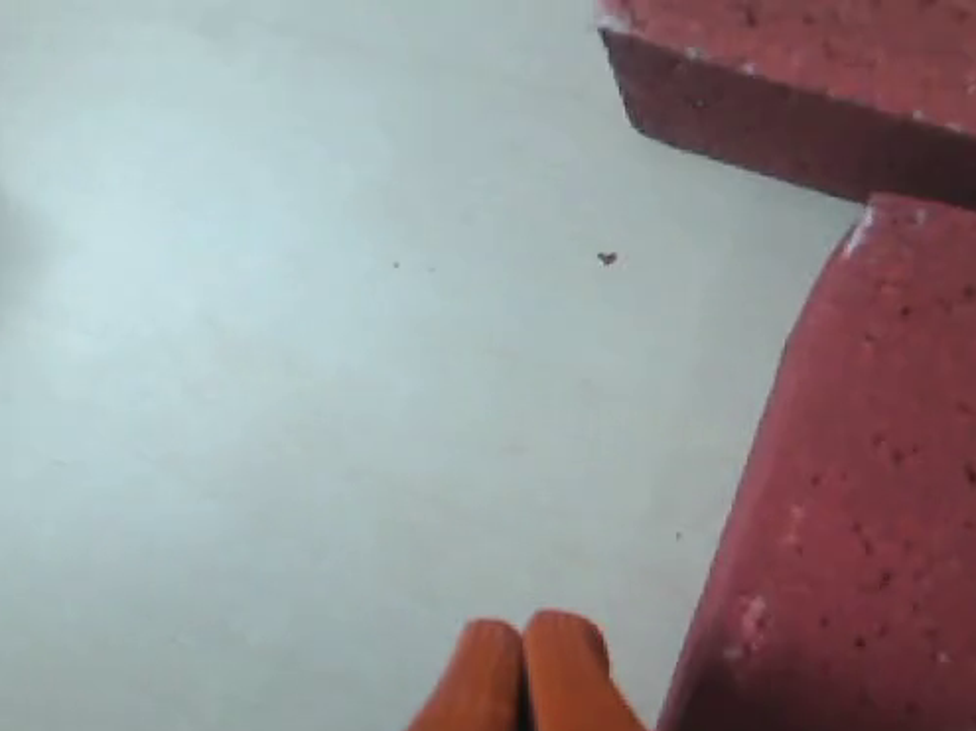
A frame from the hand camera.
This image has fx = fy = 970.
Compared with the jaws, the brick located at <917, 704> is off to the right.
